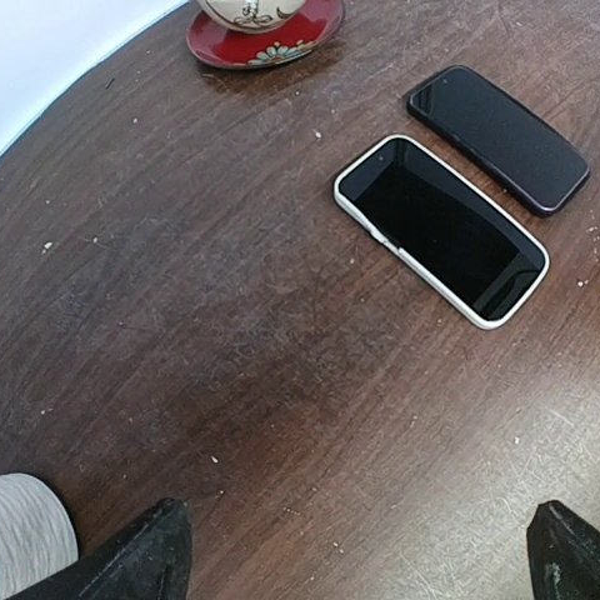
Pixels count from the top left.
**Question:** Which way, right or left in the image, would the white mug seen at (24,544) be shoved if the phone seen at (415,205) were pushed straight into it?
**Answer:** Left

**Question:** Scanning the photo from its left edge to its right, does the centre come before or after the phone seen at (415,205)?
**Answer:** Before

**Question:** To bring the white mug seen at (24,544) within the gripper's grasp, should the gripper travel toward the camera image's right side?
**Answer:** No

